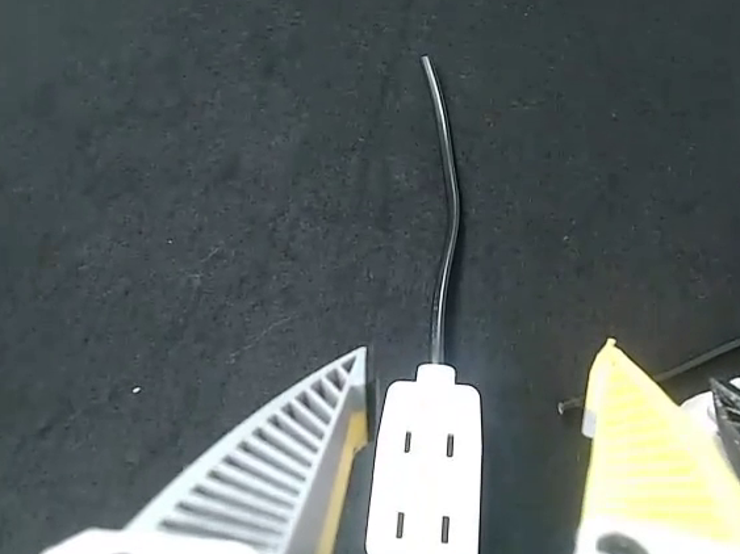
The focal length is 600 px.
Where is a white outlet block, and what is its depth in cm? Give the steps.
Position in the image: (423, 521)
Opposite edges: (375, 460), (480, 471)
Size in pixels = sqrt((480 - 375)^2 + (471 - 460)^2) = 106 px
Actual size ≈ 2.9 cm
Distance from the camera = focal length * actual size / size in pixels = 600 * 2.9 / 106 = 16.4 cm
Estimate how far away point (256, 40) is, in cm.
25.3
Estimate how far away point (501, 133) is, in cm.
22.9
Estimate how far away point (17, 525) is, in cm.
17.8
